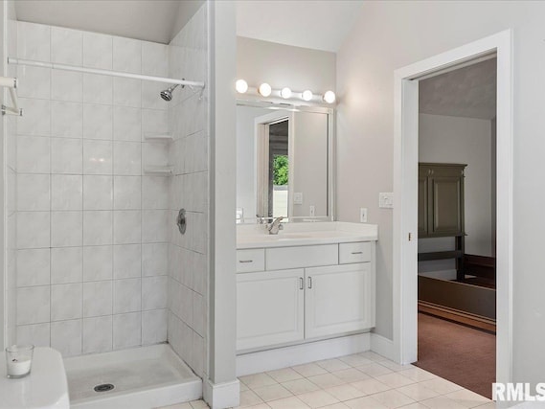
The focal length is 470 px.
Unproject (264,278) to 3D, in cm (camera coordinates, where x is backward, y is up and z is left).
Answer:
(-305, -48, 5)

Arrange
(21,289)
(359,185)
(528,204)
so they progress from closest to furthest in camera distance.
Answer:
(528,204)
(21,289)
(359,185)

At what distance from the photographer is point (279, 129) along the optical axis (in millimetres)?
3693

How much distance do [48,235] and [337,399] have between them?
6.81 feet

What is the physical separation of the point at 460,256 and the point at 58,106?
4.48 m

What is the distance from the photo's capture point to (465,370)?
10.3 ft

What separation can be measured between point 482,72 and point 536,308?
2771mm

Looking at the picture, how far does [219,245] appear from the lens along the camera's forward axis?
2.57 m

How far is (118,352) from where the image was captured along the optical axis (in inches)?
125

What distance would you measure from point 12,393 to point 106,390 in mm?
1547

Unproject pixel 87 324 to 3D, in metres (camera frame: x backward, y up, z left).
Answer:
(-3.14, -0.81, 1.25)

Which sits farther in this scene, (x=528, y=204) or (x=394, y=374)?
(x=394, y=374)

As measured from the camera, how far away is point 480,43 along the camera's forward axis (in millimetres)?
2662

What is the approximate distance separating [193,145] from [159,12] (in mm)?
1010

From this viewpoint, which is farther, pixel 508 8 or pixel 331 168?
pixel 331 168

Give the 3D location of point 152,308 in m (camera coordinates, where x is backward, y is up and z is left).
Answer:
(-3.34, -0.75, 0.86)

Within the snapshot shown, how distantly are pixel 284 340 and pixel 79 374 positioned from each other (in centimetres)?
134

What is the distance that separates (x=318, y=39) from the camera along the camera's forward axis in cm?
371

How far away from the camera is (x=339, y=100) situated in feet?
12.7

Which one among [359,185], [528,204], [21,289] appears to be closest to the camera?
[528,204]

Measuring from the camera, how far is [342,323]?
3.36 m

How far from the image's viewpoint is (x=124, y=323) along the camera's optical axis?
325 cm

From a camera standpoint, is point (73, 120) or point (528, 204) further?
point (73, 120)
